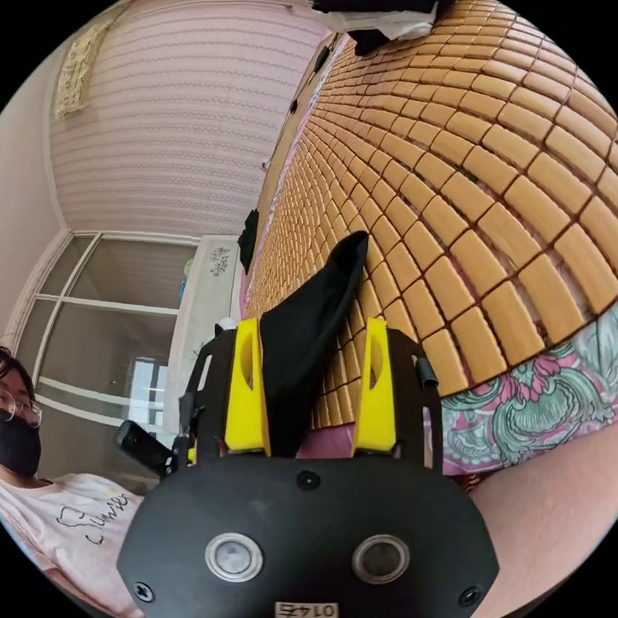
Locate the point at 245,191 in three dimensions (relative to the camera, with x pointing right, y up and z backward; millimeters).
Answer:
(-808, 1516, -2341)

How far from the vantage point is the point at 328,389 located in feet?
1.03

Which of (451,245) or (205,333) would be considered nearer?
(451,245)

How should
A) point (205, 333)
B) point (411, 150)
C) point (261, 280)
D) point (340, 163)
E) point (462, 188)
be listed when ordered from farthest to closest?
point (205, 333)
point (261, 280)
point (340, 163)
point (411, 150)
point (462, 188)

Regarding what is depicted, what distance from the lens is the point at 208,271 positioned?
7.743 ft

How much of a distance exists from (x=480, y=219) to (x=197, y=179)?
288.1 centimetres

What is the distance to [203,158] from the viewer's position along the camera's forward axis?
1.85m

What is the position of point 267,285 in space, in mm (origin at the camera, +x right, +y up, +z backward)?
(-194, 111, -955)

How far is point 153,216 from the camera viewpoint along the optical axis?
222.3cm

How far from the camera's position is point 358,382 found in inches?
9.75

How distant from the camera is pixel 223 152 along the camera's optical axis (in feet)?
6.10

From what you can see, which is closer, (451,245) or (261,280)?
(451,245)

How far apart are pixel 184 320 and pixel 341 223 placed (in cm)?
215.2

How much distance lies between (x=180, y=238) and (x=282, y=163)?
2234mm

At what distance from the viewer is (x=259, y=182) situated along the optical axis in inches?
89.43

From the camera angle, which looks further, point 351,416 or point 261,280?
point 261,280

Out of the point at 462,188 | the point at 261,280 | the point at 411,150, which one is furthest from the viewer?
the point at 261,280

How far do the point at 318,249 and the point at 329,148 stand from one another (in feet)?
0.96

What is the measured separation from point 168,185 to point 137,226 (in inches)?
33.07

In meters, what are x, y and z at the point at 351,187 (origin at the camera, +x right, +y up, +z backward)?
(0.073, 0.210, -0.317)

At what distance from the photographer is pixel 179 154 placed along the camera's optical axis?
1.70 m

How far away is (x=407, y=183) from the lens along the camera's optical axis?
0.20m

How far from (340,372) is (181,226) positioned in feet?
10.44
